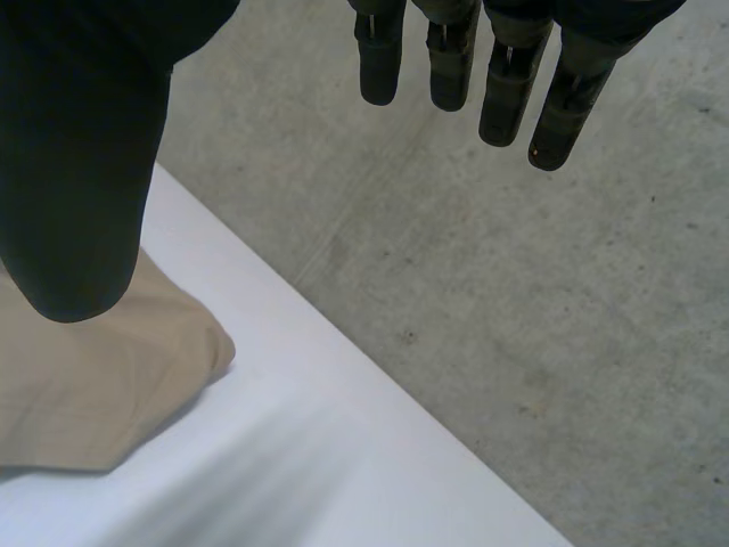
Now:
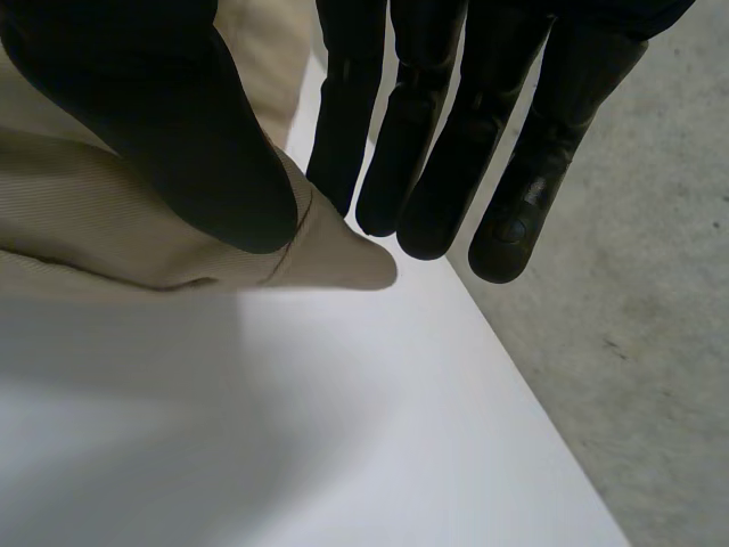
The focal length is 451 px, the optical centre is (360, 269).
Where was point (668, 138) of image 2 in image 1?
[518, 251]
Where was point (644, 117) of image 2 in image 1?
[497, 238]
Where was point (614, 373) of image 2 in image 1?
[532, 429]
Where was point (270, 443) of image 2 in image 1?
out of view
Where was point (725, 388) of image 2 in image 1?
[604, 421]
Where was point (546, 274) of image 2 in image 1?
[462, 366]
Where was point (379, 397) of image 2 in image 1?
out of view
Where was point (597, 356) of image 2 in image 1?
[517, 419]
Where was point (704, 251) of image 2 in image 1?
[564, 328]
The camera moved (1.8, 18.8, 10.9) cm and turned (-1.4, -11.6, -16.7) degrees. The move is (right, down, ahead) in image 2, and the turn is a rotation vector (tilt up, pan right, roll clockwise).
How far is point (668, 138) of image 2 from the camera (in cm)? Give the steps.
Match in image 1: (518, 251)
Lens distortion: small
Without the rotation = (518, 251) rotated by (1.4, 11.6, 16.7) degrees = (629, 303)
Parallax in y = 303 - 138 = 165 px
Pixels from centre = 303 - 269 = 34 px
Depth = (focal length · move down - pixels from centre · move ahead) / parallax = (451 · 18.8 - 34 · 10.9) / 165 = (8478.8 - 370.6) / 165 = 8108.2 / 165 = 49.1 cm
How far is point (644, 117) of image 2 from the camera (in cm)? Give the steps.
Match in image 1: (497, 238)
Lens distortion: small
Without the rotation = (497, 238) rotated by (1.4, 11.6, 16.7) degrees = (609, 282)
Parallax in y = 282 - 117 = 165 px
Pixels from centre = 282 - 269 = 13 px
Depth = (focal length · move down - pixels from centre · move ahead) / parallax = (451 · 18.8 - 13 · 10.9) / 165 = (8478.8 - 141.7) / 165 = 8337.1 / 165 = 50.5 cm
